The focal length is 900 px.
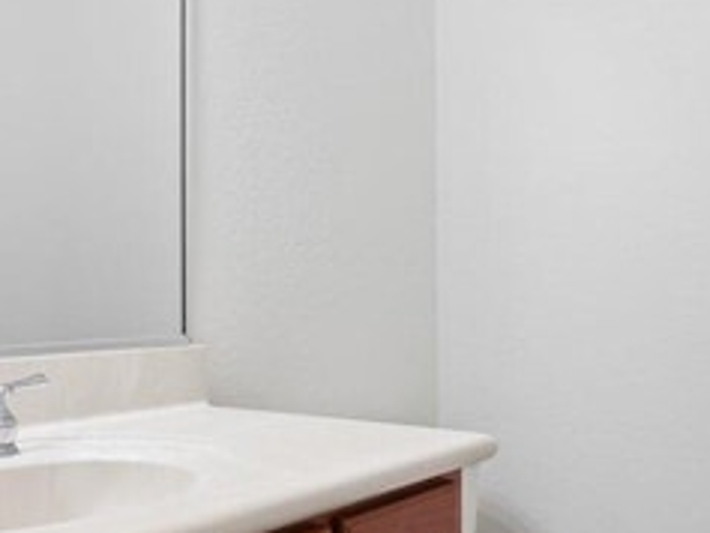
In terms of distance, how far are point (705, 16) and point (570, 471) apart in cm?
103

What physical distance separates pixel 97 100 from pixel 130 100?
2.4 inches

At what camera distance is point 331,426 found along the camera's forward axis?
129 cm

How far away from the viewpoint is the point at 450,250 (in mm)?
2236

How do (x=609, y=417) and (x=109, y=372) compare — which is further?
(x=609, y=417)

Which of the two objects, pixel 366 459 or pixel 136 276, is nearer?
pixel 366 459

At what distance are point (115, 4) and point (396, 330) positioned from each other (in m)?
0.96

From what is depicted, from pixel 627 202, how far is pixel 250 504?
1.41m

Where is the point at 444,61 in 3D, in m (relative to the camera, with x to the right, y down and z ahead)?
(0.23, -0.51, 2.27)

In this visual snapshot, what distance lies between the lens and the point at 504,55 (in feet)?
7.11

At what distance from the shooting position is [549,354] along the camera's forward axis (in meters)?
2.07

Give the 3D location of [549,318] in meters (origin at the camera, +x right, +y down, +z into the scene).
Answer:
(0.45, 0.12, 2.07)

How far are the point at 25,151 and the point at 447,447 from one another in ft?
2.51

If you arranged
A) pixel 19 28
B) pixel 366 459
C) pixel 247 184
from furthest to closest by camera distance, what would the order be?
pixel 247 184
pixel 19 28
pixel 366 459

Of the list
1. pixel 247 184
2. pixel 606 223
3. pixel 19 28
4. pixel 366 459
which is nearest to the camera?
pixel 366 459

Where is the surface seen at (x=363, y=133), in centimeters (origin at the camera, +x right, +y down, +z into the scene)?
(2, -29, 200)

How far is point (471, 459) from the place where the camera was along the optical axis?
113 centimetres

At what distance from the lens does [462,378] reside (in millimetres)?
2209

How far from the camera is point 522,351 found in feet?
6.93

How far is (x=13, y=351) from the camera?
1.30 m

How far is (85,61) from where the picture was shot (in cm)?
145

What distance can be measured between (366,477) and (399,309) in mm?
1174
